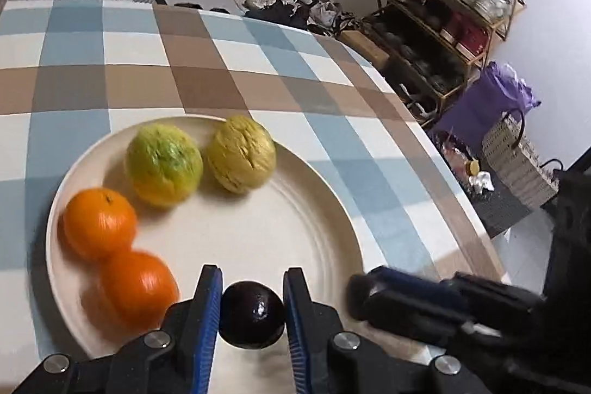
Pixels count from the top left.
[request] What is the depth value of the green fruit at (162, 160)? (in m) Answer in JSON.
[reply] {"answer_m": 0.206}
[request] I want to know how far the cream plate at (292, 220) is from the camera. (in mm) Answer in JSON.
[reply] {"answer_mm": 283}
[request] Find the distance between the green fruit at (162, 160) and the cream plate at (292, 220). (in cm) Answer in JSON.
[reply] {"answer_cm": 12.7}
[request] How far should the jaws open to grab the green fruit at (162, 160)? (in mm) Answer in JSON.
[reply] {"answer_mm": 54}
